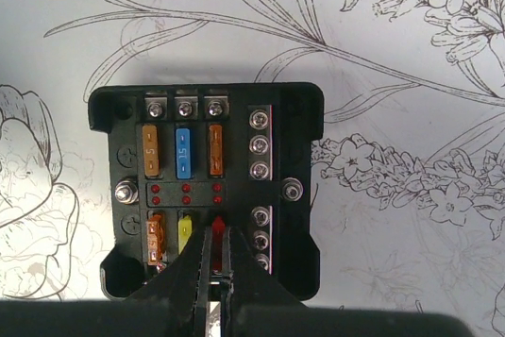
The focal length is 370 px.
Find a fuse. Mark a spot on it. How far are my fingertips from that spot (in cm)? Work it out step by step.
Where the fingertips would meet: pixel (206, 236), depth ≈ 14.9 cm
Fuse: pixel (149, 130), depth ≈ 14.3 cm
Ahead = object depth - fingertip depth = 14.3 - 14.9 = -0.6 cm
Right of the fingertips ≈ -2.2 cm
Down from the fingertips ≈ -4.2 cm
Straight-line distance = √(ahead² + right² + down²) = √((-0.6)² + (-2.2)² + (-4.2)²) = 4.8 cm
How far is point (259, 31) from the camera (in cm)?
16.4
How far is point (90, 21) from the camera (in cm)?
16.5
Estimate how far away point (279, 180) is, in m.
0.150
